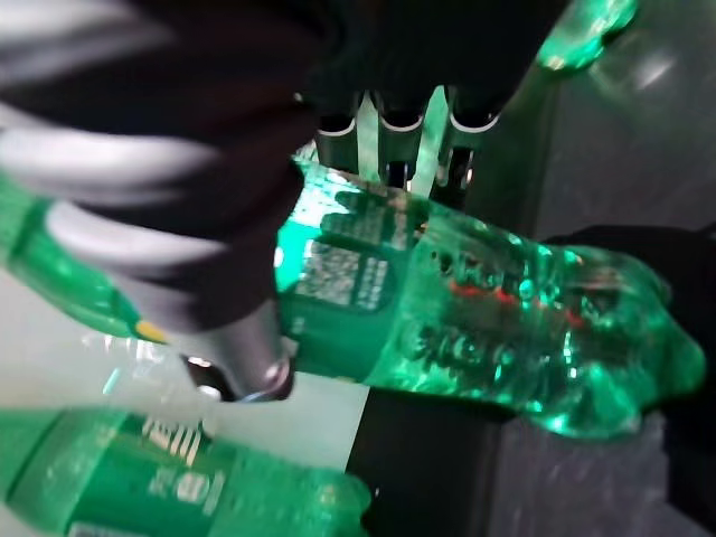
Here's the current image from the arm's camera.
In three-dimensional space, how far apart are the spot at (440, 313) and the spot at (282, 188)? About 6.5 centimetres
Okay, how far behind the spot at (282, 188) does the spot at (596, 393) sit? About 5.7 centimetres
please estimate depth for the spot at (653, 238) About 15.2 centimetres
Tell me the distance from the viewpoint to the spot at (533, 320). About 11.6 centimetres
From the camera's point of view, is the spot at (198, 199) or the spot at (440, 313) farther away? The spot at (440, 313)
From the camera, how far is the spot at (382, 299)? About 10.5 centimetres
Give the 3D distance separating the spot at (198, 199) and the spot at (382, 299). About 6.6 centimetres
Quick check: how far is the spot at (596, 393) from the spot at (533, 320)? About 3.3 centimetres
